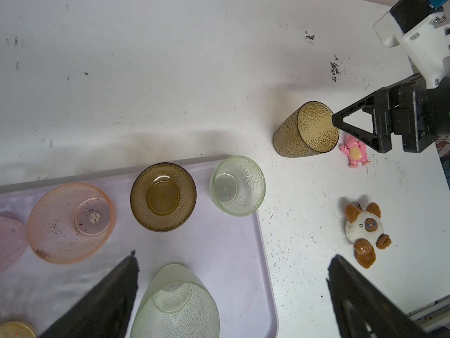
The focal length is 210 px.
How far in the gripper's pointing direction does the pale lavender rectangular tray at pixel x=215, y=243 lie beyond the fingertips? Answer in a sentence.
The remaining forward travel before the fingers are even with the pale lavender rectangular tray at pixel x=215, y=243 is 167 mm.
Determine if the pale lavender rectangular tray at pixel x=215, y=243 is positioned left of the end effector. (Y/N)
Y
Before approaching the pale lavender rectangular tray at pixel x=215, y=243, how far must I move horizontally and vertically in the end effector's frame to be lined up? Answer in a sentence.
To center the pale lavender rectangular tray at pixel x=215, y=243 on the tool axis, the gripper moves 22 mm left and 184 mm down.
